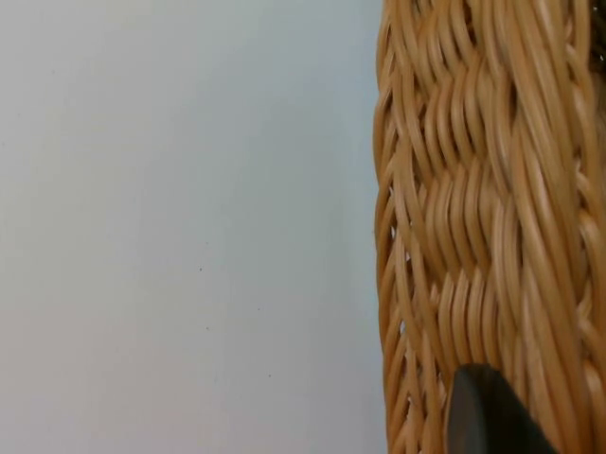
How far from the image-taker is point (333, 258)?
1.180ft

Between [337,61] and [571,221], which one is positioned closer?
[571,221]

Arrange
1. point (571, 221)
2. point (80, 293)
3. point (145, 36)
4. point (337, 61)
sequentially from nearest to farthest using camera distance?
point (571, 221) → point (80, 293) → point (145, 36) → point (337, 61)

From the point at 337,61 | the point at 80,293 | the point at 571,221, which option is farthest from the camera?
the point at 337,61

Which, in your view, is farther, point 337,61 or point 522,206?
point 337,61

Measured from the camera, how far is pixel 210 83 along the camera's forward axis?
1.143 ft

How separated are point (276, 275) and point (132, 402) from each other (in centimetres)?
10.4

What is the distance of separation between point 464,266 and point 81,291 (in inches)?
8.31

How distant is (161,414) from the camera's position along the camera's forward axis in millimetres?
278

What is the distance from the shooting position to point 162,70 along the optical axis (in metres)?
0.333

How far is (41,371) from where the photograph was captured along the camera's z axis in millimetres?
256

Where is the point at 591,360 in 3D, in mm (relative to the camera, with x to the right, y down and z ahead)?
(52, 22, 107)

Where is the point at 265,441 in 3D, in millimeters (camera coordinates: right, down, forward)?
(-21, 105, 301)

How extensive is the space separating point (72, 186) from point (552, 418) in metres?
0.249

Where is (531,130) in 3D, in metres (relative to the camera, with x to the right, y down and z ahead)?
(0.041, -0.020, 0.107)

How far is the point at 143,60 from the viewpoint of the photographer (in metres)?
0.329

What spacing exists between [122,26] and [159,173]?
88mm

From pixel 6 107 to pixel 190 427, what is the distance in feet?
0.584

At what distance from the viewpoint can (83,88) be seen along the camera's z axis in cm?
30.4

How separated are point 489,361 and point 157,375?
0.206 metres

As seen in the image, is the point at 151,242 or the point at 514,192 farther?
the point at 151,242

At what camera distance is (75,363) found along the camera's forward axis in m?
0.264

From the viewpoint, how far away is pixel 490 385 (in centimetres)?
10.3
